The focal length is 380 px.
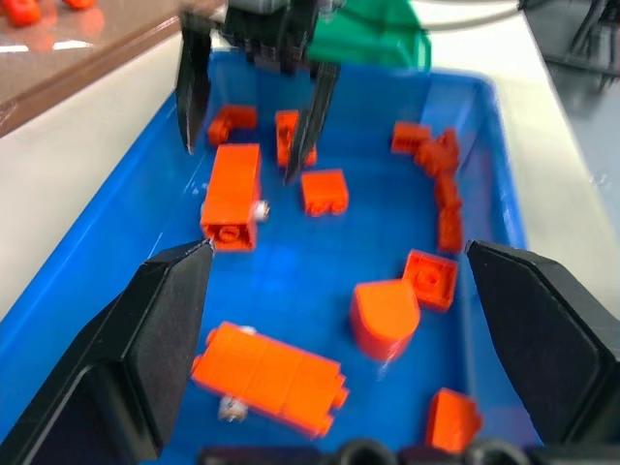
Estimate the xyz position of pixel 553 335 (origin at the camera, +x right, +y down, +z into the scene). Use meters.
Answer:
(0.044, 0.018, 0.068)

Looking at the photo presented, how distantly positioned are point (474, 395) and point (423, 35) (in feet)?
1.127

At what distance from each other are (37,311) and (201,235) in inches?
4.28

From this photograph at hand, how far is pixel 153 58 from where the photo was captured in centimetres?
41.8

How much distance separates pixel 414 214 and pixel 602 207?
0.152m

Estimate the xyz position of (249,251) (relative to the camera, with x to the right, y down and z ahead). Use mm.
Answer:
(-39, 11, 251)

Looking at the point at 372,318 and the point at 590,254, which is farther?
the point at 590,254

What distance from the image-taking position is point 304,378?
0.173m

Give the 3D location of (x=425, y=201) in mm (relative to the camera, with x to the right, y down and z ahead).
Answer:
(85, -25, 279)

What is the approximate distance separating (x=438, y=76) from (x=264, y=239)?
184 millimetres

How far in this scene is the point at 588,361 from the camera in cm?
6.0

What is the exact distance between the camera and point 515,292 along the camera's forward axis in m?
0.079

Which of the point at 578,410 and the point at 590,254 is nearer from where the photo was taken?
the point at 578,410

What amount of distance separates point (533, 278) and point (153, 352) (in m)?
0.071

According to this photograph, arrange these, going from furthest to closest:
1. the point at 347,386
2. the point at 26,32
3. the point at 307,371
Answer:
1. the point at 26,32
2. the point at 347,386
3. the point at 307,371

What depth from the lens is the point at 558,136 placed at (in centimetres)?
34.5

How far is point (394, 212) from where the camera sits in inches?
10.69

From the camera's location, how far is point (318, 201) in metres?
0.261

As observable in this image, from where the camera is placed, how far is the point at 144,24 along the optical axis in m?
0.445

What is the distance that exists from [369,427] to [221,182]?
16.8cm

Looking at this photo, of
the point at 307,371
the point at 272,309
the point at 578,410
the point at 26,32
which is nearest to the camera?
the point at 578,410

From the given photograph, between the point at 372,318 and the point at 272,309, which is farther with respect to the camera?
the point at 272,309

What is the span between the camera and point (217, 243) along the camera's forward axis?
24.9cm
